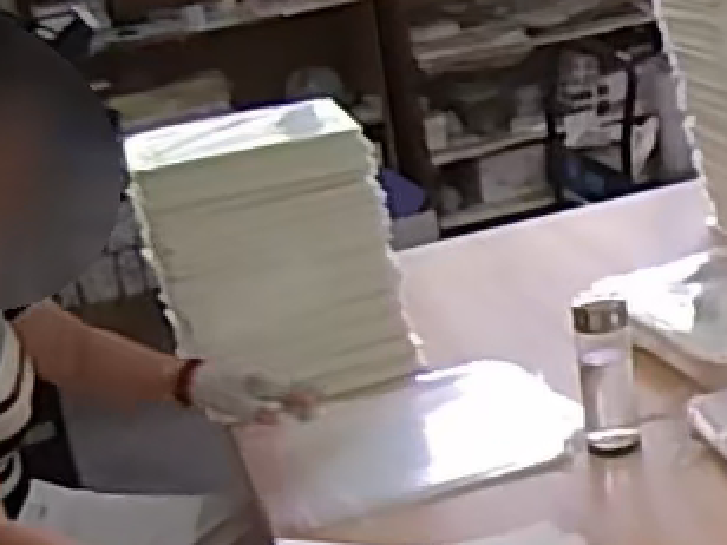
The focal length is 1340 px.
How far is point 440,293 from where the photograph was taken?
193.5 centimetres

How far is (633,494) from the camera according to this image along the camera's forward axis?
4.923 feet

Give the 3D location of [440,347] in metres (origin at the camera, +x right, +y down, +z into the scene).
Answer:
(0.112, 0.108, 1.926)

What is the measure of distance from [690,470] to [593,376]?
159mm

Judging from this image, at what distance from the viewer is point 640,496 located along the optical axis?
58.99 inches

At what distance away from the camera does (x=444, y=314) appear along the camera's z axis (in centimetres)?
194.0

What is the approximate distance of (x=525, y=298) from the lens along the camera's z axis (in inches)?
81.63

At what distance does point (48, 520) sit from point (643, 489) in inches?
26.73

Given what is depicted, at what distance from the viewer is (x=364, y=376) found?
5.565 ft

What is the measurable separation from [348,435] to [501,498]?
26.8 centimetres

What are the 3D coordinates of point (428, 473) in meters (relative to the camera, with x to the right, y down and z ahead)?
(0.084, 0.255, 1.711)

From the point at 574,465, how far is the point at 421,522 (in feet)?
0.613

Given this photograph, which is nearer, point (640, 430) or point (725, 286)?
point (640, 430)

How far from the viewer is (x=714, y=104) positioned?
1951 mm

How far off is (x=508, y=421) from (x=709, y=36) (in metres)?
0.659

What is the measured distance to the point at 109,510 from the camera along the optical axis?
1635 mm

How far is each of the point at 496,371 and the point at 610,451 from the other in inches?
10.34

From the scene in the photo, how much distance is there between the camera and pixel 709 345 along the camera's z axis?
161.3 centimetres

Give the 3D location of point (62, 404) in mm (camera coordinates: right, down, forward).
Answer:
(-507, 223, 2327)
